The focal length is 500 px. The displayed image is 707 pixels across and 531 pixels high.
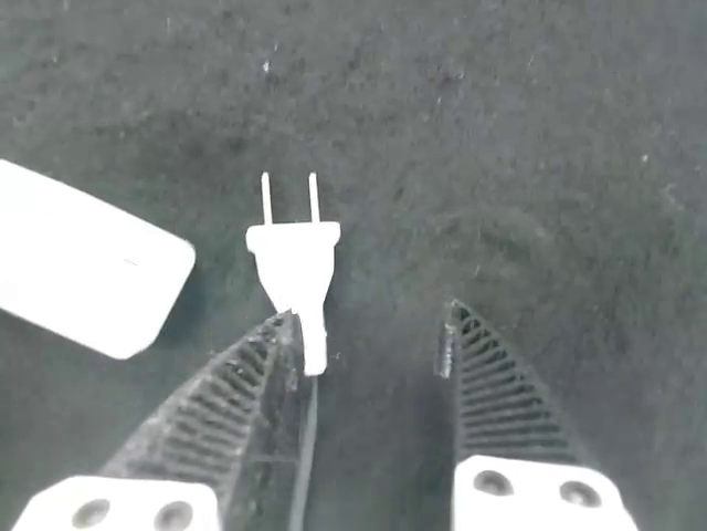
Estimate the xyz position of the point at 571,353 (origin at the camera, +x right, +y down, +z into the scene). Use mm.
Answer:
(68, 29, 152)

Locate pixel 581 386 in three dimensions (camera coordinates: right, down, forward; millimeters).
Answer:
(71, 39, 152)

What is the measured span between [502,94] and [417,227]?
0.049 meters

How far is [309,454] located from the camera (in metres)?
0.137

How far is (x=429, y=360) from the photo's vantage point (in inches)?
5.69

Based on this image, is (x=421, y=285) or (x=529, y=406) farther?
(x=421, y=285)

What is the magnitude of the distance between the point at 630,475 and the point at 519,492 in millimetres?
104

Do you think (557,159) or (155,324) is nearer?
(155,324)

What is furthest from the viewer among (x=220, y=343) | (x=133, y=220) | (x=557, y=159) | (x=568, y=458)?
(x=557, y=159)

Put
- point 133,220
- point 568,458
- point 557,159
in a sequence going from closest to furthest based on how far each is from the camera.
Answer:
point 568,458 → point 133,220 → point 557,159

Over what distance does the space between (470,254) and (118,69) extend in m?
0.110

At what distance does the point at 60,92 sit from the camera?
0.432 feet

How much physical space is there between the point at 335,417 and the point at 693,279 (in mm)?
122

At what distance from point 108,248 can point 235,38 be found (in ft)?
0.227

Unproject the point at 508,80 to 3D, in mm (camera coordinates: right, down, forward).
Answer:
(49, -54, 154)

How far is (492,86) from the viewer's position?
15.3 centimetres

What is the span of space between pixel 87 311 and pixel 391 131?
0.093m

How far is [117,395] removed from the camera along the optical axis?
13.0cm

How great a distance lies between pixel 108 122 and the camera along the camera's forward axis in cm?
13.3

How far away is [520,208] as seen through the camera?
152 mm

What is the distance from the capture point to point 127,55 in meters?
0.135

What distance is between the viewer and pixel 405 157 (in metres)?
0.147

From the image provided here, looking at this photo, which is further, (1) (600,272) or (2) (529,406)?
(1) (600,272)
